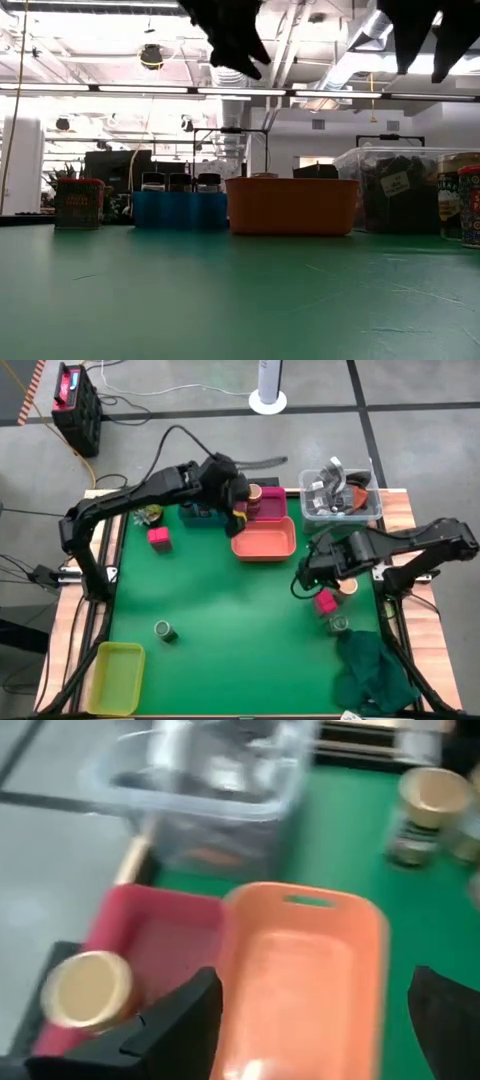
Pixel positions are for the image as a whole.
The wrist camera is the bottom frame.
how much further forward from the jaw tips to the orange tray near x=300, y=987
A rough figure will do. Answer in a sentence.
Moving straight along its axis, the tool tip reaches the level of the orange tray near x=300, y=987 after 24 cm.
